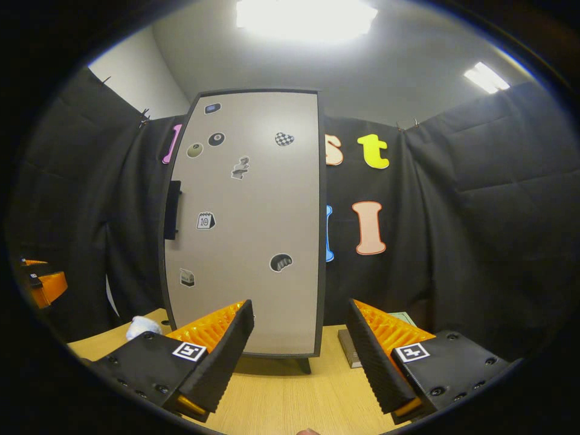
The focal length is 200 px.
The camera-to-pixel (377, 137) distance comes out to 96.8 cm.
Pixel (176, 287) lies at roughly 36.5 cm from the camera.
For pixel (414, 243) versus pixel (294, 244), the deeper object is pixel (414, 243).
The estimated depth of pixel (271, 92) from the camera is 42.9 cm.
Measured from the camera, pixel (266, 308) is 36.5 cm away.
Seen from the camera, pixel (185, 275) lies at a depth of 36.9 cm.
